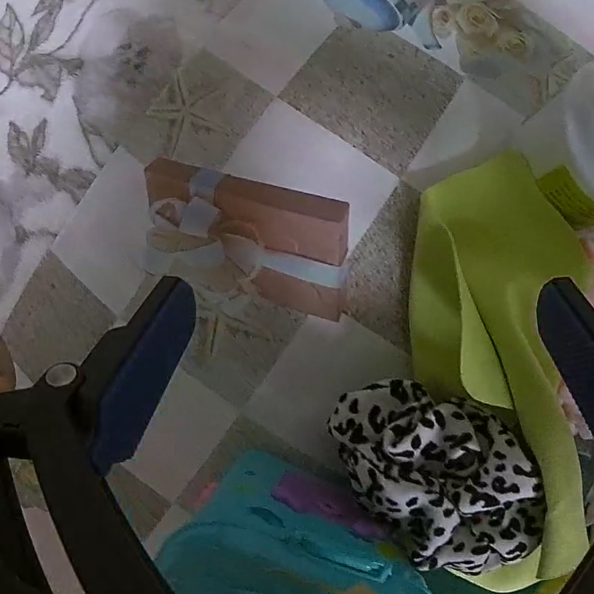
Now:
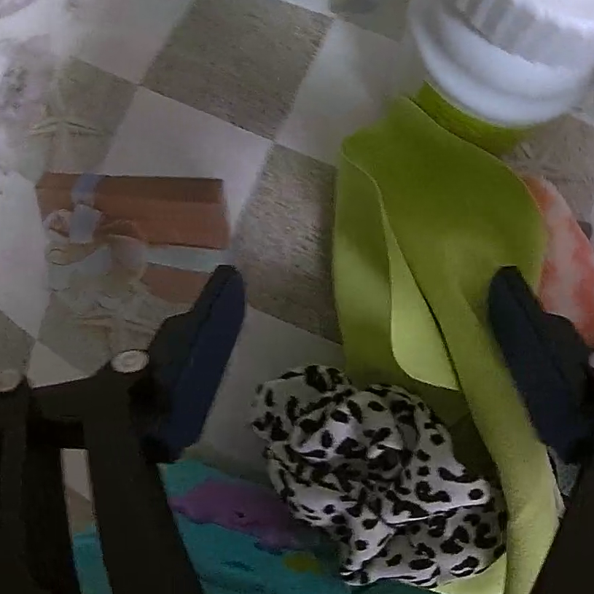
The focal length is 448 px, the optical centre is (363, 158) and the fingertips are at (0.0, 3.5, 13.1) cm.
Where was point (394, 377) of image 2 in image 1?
[463, 395]
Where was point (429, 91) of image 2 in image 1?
[564, 174]
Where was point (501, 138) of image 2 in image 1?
out of view
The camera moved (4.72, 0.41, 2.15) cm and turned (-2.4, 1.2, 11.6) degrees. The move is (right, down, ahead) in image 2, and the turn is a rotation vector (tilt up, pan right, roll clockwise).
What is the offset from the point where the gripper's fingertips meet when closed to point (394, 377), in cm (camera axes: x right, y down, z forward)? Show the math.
Same point in image 1: (463, 395)
Lens distortion: too large to triangulate
Depth by eye ≈ 11.7 cm
Right of the camera ≈ 0.9 cm
Down from the camera ≈ 6.3 cm
From the fingertips = (right, down, depth) − fingertips = (0.9, 6.3, 11.7) − (0.0, 3.5, 13.1) = (0.9, 2.8, -1.4) cm
Would the fingertips close on that exact spot? no
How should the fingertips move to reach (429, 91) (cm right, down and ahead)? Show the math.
Same point in image 1: (564, 174)
Lens distortion: too large to triangulate
Depth by eye ≈ 12.5 cm
Right of the camera = (x − centre x) × depth ÷ focal length = (429 − 363) × 12.5 ÷ 448 = 1.8 cm
Down from the camera = (y − centre y) × depth ÷ focal length = (91 − 158) × 12.5 ÷ 448 = -1.9 cm
From the fingertips = (right, down, depth) − fingertips = (1.8, -1.9, 12.5) − (0.0, 3.5, 13.1) = (1.8, -5.4, -0.6) cm
Would the fingertips close on that exact spot? no
